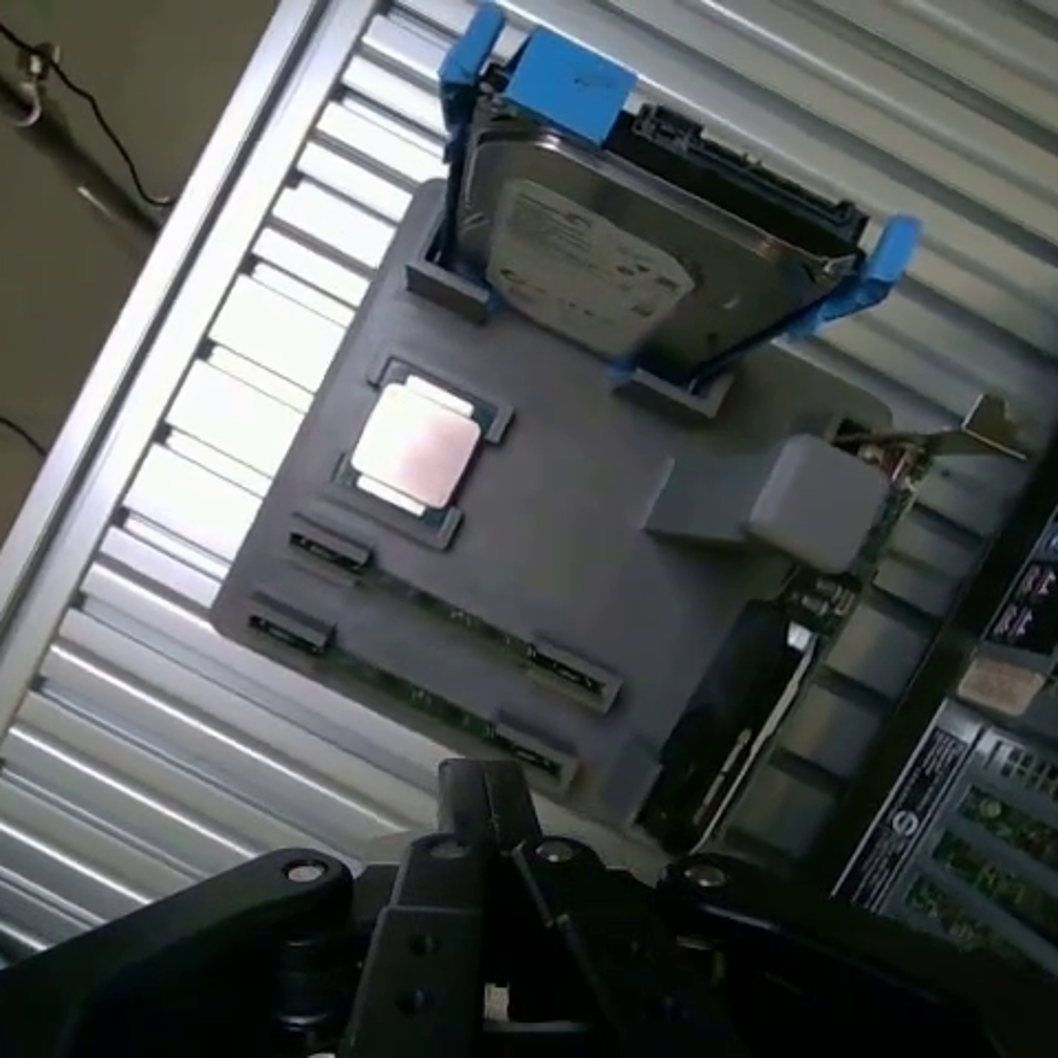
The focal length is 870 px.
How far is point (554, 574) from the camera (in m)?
0.356
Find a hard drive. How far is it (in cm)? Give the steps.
Pixel: (649, 243)
Opposite edges: (466, 146), (797, 316)
Size in pixels = √((797 − 466)² + (316 − 146)²) = 372 px
Real size ≈ 10.0 cm
Distance = focal length × real size ÷ size in pixels = 870 × 10.0 ÷ 372 = 23.4 cm
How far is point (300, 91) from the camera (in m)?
0.359
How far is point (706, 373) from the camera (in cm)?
31.3
